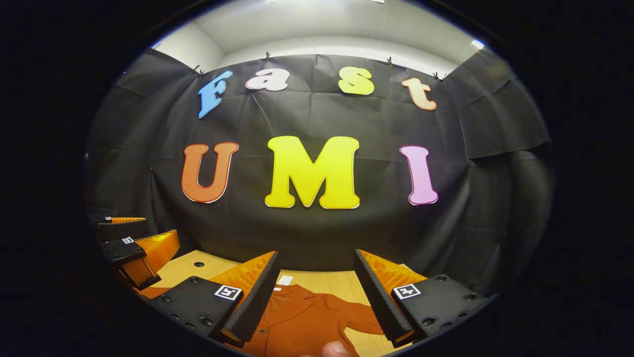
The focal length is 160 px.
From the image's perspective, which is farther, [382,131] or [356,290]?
[382,131]

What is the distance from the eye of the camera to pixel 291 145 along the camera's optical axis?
61.1cm

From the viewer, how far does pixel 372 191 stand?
597 mm

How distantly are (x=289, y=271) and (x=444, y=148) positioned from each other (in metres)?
1.047

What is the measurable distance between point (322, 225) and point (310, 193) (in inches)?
5.63

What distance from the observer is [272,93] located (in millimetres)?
634

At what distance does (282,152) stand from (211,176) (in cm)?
33.7

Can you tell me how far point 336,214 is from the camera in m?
0.581

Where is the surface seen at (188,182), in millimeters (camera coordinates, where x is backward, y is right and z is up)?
(-567, -611, 1)

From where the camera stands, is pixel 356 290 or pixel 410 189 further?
pixel 410 189

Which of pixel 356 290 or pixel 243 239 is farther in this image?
pixel 243 239

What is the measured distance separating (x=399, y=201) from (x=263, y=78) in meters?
0.949

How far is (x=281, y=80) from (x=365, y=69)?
0.519 metres

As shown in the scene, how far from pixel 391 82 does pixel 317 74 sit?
0.448 m

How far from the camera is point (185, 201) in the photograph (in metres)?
0.558

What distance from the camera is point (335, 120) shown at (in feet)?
2.115

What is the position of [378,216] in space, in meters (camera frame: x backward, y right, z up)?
(-0.586, 0.239, -0.151)

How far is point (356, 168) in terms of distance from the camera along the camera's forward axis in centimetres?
60.4

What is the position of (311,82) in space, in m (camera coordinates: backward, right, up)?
(-0.677, -0.034, 0.598)

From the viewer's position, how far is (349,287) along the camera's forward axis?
0.484 meters

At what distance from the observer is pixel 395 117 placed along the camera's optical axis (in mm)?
669
